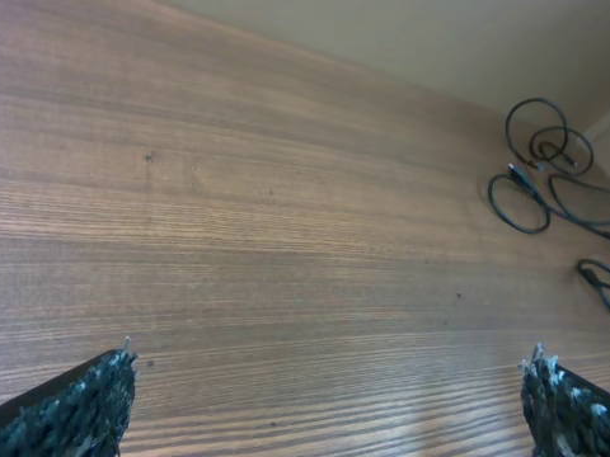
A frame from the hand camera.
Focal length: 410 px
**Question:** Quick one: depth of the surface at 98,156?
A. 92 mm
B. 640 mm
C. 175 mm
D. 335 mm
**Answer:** D

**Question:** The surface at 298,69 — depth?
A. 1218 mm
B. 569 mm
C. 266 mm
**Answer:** B

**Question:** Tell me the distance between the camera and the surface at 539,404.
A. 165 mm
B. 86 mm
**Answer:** B

